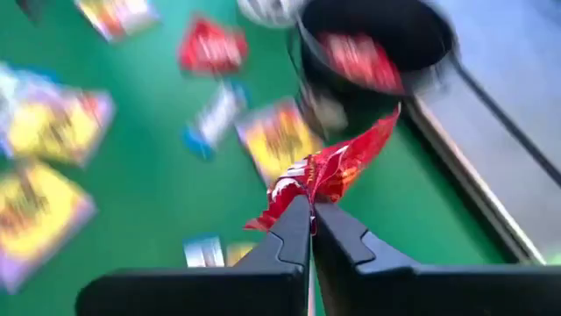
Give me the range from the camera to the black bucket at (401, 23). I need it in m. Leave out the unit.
0.301
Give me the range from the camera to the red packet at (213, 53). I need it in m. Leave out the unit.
0.354
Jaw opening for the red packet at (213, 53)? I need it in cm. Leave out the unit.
8.1
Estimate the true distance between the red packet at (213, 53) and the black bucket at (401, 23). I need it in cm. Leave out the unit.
22.0
